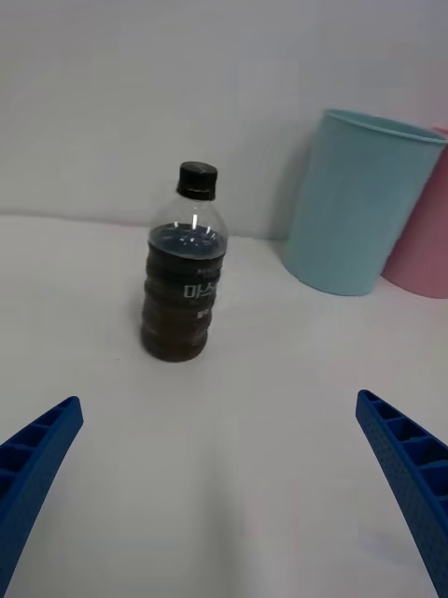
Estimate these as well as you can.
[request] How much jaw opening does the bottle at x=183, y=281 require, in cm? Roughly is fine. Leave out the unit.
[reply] 6
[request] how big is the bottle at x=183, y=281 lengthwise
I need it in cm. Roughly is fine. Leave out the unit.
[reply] 18
